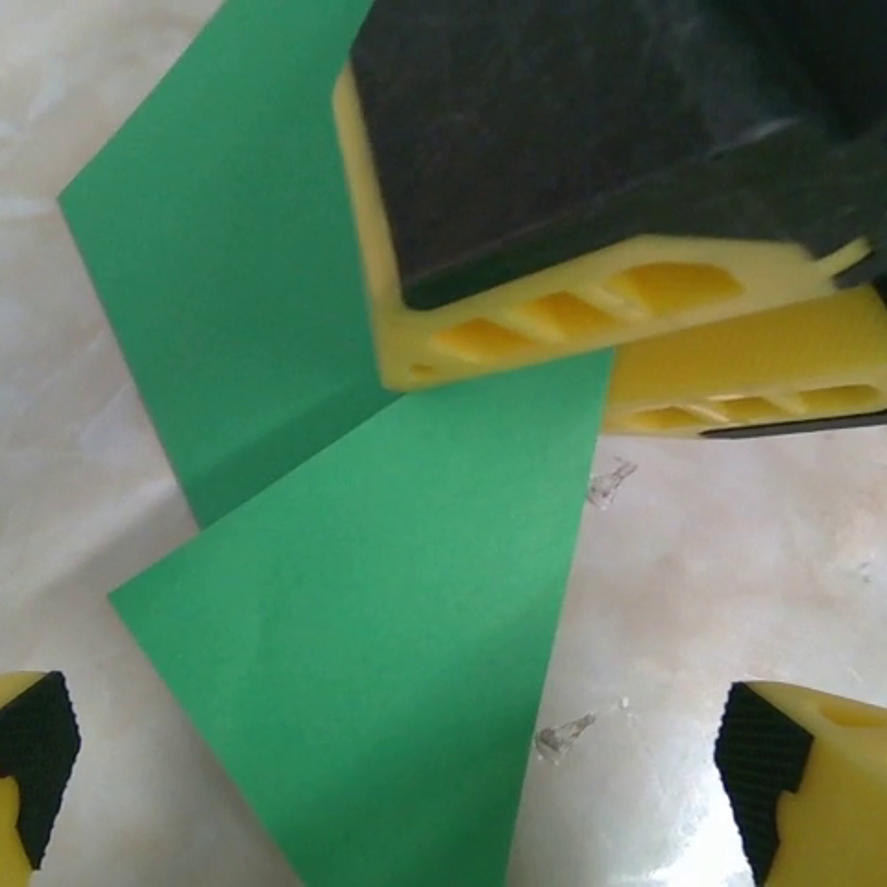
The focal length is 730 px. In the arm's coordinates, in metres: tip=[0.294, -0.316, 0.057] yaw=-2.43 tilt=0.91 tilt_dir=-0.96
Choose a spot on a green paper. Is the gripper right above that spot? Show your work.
Green paper: pixel (261, 361)
Where the gripper would land: (375, 731)
Error right in the image ≈ -0.024 m
Error up in the image ≈ 0.068 m
Image right, in the arm's axes = (cos(yaw), sin(yaw)) = (cos(-2.43), sin(-2.43)) = (-0.757, -0.653)
Image up, in the arm's axes = (-sin(yaw), cos(yaw)) = (0.653, -0.757)
Move = error right × image right + error up × image up = -0.024 × (-0.757, -0.653) + 0.068 × (0.653, -0.757) = (0.063, -0.036) m
New position = tip + move = (0.294, -0.316) + (0.063, -0.036) = (0.357, -0.352) m
Distance to move = √(0.063² + (-0.036)²) = 0.073 m
Lined up (within 0.02 m)? 0.073 ≥ 0.02, so no
